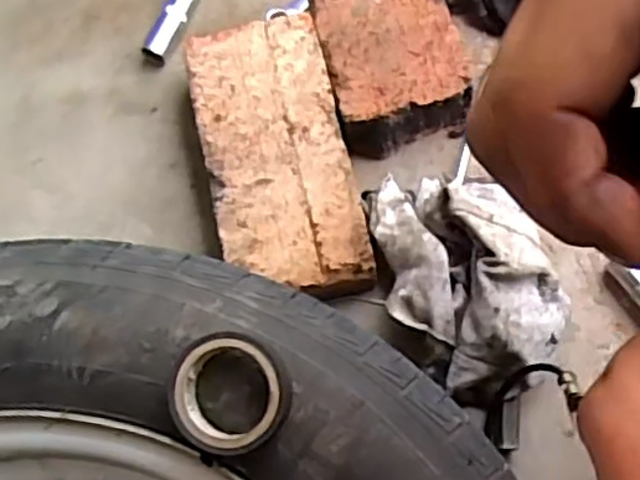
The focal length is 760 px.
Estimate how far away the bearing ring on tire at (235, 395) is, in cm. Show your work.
Endpoints: (228, 335), (228, 456)
Actual span ≈ 6.0 cm
Apparent span = 456 - 335 = 121 px
Distance from the camera = focal length * actual span / apparent span = 760 * 6.0 / 121 = 37.7 cm
